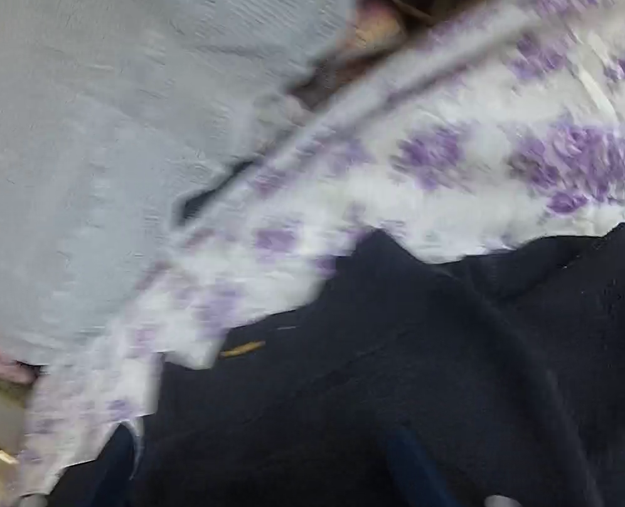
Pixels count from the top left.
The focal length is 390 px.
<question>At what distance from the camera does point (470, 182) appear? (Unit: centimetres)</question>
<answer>21.2 centimeters</answer>
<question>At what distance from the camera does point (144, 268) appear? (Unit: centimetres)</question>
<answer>68.3 centimeters</answer>
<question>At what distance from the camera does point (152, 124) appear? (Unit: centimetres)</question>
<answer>50.9 centimeters</answer>
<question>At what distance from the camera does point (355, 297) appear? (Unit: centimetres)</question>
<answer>20.4 centimeters</answer>
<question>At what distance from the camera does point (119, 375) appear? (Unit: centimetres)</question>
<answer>44.5 centimeters</answer>
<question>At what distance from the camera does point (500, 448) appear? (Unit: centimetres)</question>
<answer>10.6 centimeters</answer>
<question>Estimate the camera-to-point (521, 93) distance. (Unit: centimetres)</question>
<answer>19.7 centimeters</answer>
